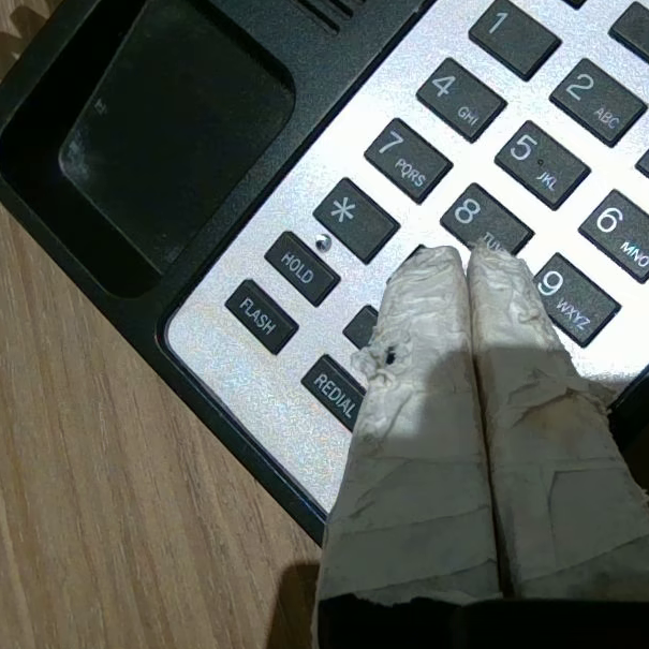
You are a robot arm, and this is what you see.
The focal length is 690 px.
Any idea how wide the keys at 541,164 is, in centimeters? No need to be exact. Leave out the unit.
1

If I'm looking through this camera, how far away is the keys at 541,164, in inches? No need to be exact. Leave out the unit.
5

